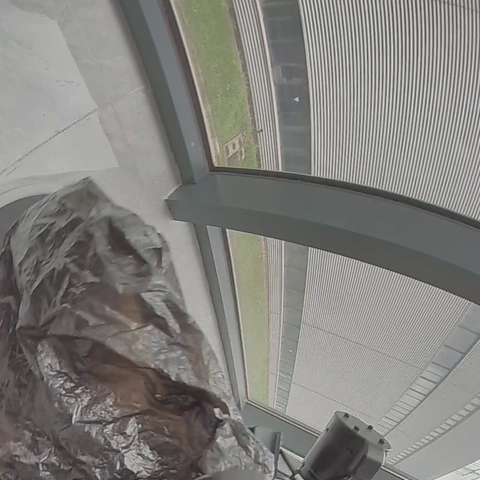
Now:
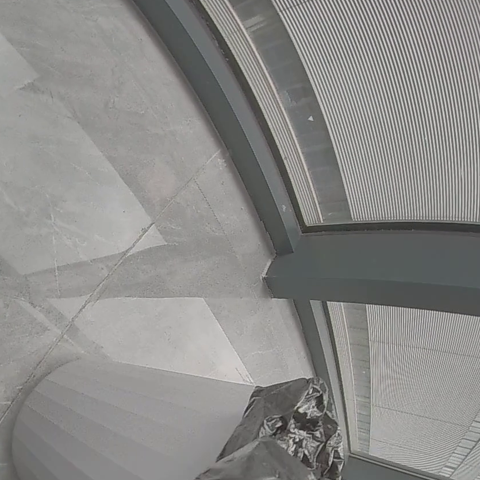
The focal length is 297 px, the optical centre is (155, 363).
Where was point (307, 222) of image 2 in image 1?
[217, 163]
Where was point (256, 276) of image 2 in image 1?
[158, 196]
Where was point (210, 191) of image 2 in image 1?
[125, 116]
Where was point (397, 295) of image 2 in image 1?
[268, 226]
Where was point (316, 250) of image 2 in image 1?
[221, 187]
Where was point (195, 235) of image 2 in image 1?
[103, 146]
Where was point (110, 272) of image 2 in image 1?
[23, 157]
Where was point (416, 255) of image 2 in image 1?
[292, 198]
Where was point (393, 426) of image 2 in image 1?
[283, 374]
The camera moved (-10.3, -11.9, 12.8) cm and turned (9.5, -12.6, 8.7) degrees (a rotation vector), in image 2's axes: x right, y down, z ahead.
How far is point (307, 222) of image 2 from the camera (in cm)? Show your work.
Same point in image 1: (217, 163)
Lens distortion: too large to triangulate
Depth by eye ≈ 58.8 cm
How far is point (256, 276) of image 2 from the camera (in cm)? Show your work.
Same point in image 1: (158, 196)
Lens distortion: too large to triangulate
Depth by eye ≈ 58.6 cm
